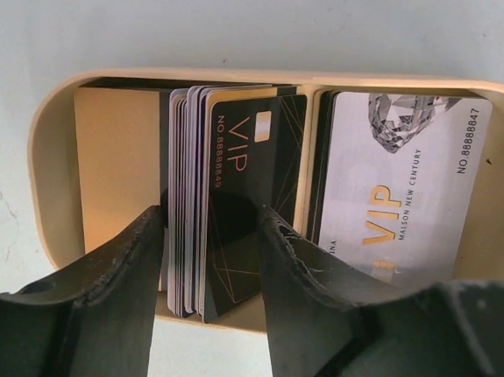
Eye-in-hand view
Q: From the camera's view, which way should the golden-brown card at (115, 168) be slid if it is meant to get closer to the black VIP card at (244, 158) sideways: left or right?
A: right
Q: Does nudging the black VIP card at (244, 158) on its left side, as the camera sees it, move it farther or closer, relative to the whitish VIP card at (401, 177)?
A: closer
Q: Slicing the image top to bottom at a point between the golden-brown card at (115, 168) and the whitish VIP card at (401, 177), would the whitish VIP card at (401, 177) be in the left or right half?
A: right
